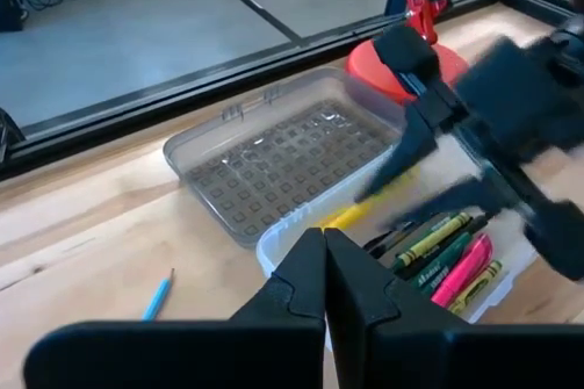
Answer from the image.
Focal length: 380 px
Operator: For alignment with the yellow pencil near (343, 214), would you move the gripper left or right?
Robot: right
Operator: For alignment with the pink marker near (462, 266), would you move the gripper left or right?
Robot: right
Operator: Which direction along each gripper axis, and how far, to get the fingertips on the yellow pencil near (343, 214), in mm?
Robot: right: 30, then down: 74, then forward: 185
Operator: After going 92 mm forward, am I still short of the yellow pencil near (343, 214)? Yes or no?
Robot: yes
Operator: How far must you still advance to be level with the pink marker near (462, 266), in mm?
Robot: 145
